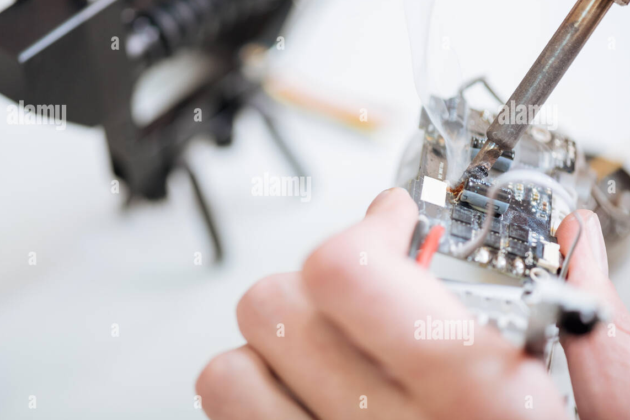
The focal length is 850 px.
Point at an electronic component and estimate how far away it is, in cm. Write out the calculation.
Pixel: (510, 203)
Endpoints: (420, 143), (561, 256)
Size in pixels = √((561 - 420)² + (256 - 143)²) = 181 px
True size ≈ 4.4 cm
Distance = focal length × true size / size in pixels = 850 × 4.4 / 181 = 20.7 cm
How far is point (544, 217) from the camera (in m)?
0.211
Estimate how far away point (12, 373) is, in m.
0.293
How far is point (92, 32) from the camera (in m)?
0.211
